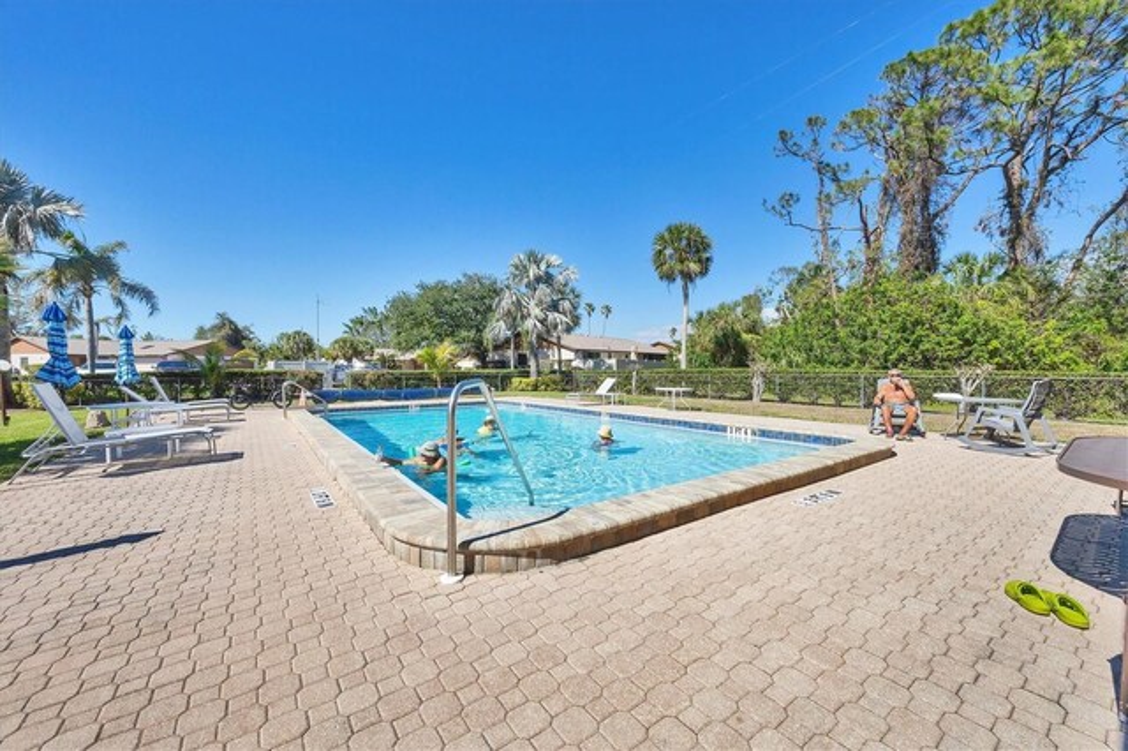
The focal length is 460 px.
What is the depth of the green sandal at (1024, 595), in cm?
293.4
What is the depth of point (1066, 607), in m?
2.748
